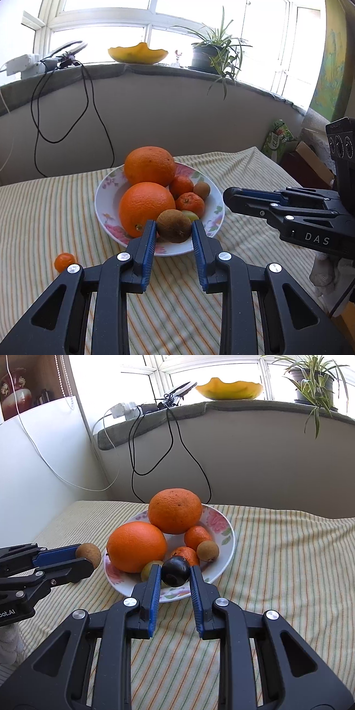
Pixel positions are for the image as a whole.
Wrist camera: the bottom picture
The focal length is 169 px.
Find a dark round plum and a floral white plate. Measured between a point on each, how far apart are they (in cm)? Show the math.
Dark round plum: at (175, 575), depth ≈ 11.4 cm
Floral white plate: at (223, 530), depth ≈ 21.7 cm
Difference across the image ≈ 7.1 cm
Depth difference = 21.7 - 11.4 = 10.3 cm
Straight-line distance = sqrt(difference across the image^2 + depth difference^2) = sqrt(7.1^2 + 10.3^2) = 12.5 cm
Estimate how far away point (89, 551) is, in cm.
13.8
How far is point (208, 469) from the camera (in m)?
0.455
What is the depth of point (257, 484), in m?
0.419
